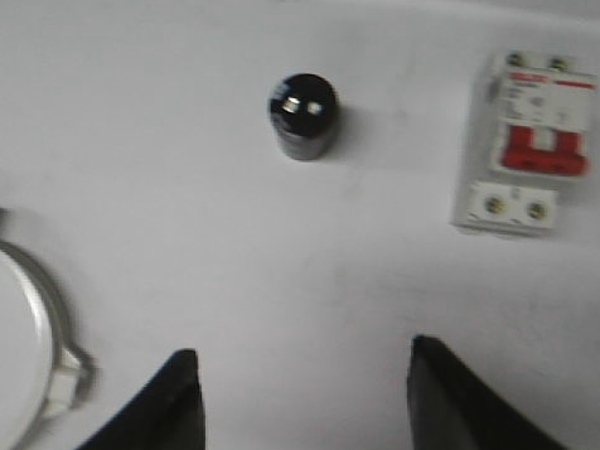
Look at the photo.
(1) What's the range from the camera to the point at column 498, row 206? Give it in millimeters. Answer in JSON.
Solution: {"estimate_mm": 259}
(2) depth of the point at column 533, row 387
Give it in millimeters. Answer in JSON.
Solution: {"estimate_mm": 291}
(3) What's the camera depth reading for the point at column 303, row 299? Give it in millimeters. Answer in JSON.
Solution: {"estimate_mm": 300}
